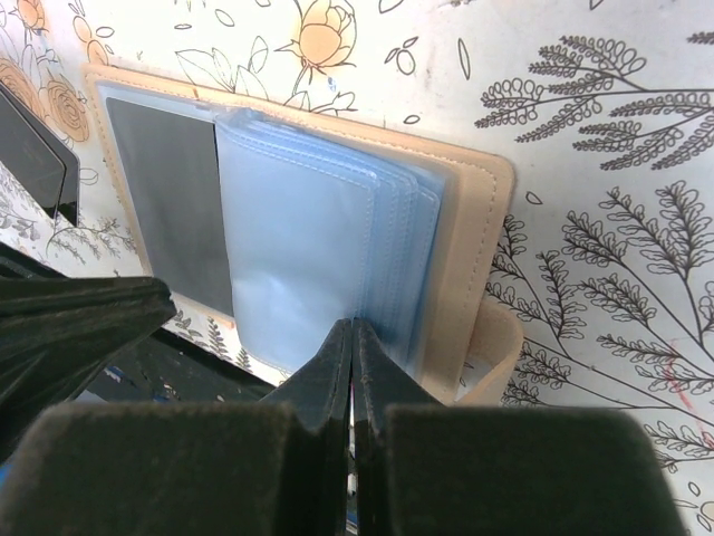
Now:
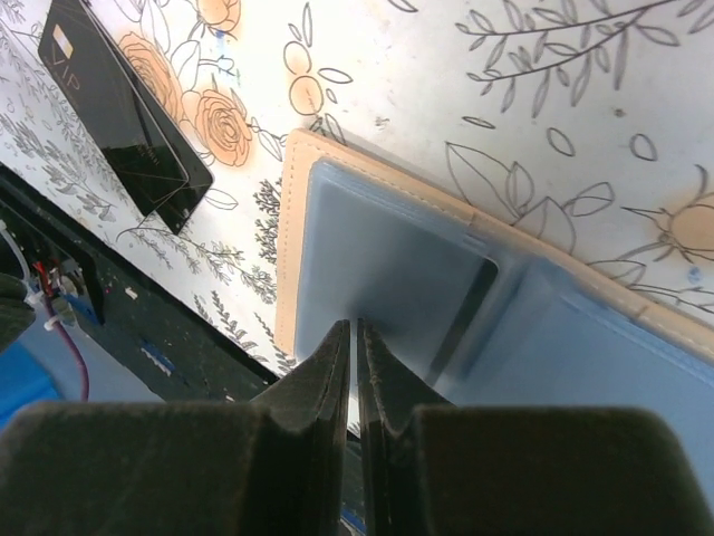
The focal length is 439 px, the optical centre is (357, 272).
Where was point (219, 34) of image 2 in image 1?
[38, 32]
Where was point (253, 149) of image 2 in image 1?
[88, 118]
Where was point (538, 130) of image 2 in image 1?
[211, 15]
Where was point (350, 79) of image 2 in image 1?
[113, 31]
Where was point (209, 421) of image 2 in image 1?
on the gripper
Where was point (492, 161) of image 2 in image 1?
[202, 53]
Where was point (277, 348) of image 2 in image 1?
hidden
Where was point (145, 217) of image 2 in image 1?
[55, 220]
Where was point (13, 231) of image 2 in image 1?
out of view
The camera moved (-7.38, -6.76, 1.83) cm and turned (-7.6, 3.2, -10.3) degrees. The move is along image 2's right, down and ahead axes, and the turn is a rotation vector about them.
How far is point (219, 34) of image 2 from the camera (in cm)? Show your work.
In image 1: (38, 32)
Lens distortion: small
Corrected for the turn = (38, 32) rotated by (7.6, -3.2, 10.3) degrees = (26, -129)
Shift in x = 26 - 219 = -193 px
Pixels from centre = 26 - 357 = -331 px
Depth = (focal length * move right - pixels from centre * move ahead) / shift = (439 * (-7.38) - (-331) * 1.83) / (-193) = (-3239.82 - (-605.73)) / (-193) = -2634.09 / (-193) = 13.6 cm
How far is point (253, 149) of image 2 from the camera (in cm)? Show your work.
In image 1: (88, 118)
Lens distortion: small
Corrected for the turn = (88, 118) rotated by (7.6, -3.2, 10.3) degrees = (75, -12)
Shift in x = 75 - 253 = -178 px
Pixels from centre = 75 - 357 = -282 px
Depth = (focal length * move right - pixels from centre * move ahead) / shift = (439 * (-7.38) - (-282) * 1.83) / (-178) = (-3239.82 - (-516.06)) / (-178) = -2723.76 / (-178) = 15.3 cm
